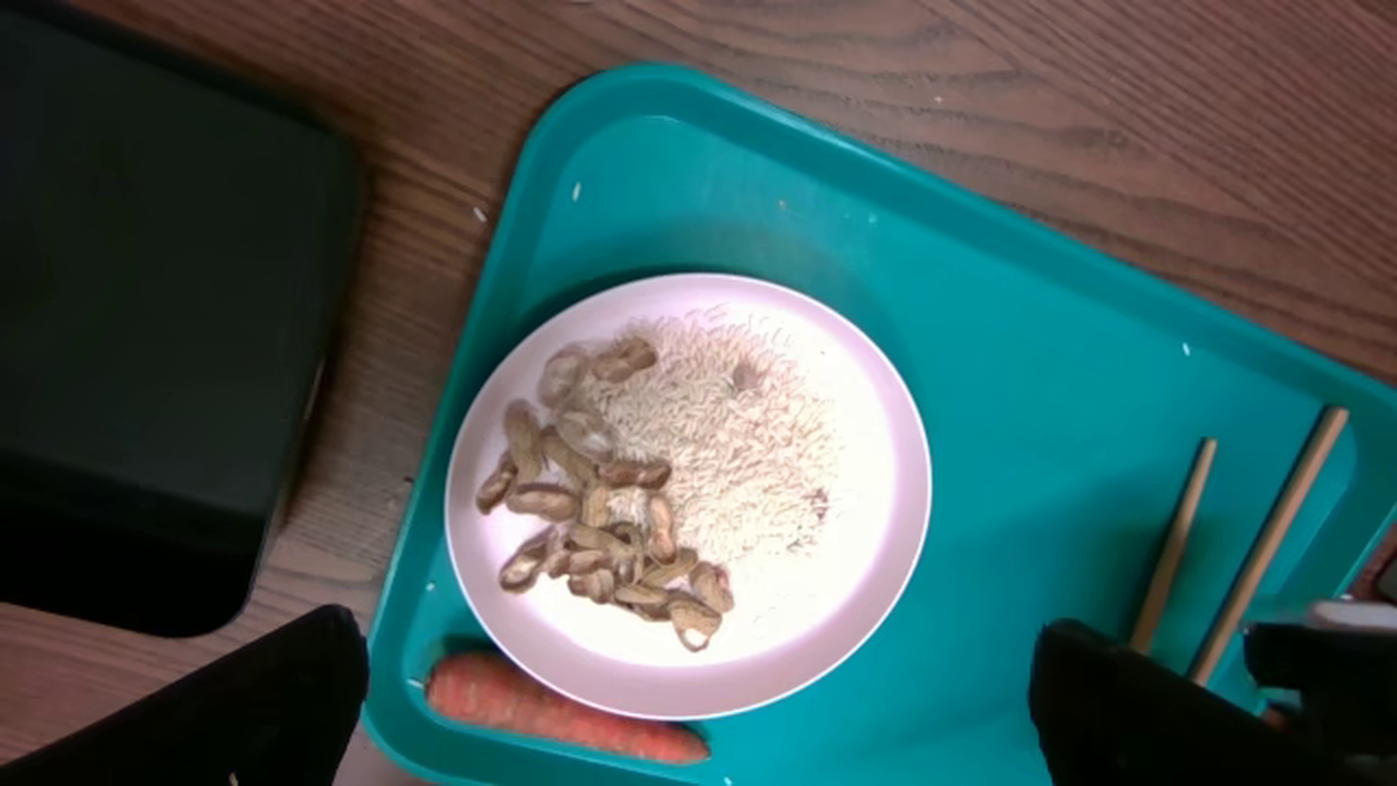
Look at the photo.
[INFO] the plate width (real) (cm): 18.6
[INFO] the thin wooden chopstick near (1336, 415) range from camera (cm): 31.3
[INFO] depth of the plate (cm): 29.7
